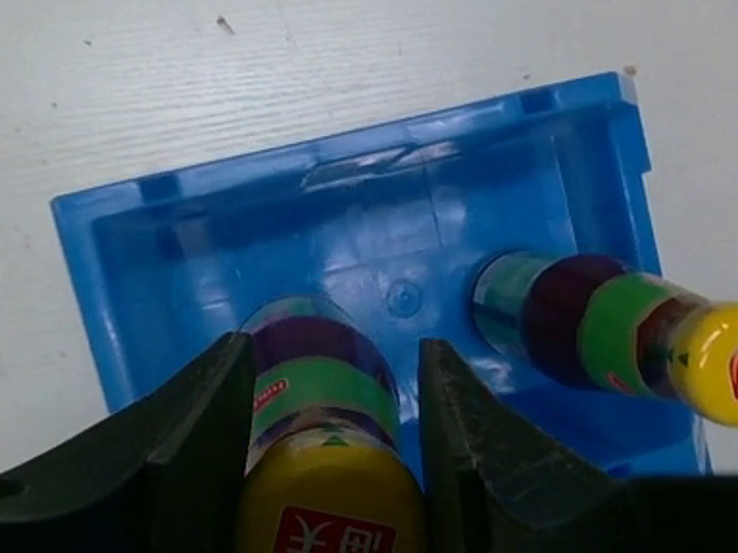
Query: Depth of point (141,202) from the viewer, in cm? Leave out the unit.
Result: 25.3
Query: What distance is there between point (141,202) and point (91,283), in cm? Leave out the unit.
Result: 3.2
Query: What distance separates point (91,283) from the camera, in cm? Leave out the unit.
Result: 25.4
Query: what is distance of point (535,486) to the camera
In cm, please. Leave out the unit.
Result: 7.6
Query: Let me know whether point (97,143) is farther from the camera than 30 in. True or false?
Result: False
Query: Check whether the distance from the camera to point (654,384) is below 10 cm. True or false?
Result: False
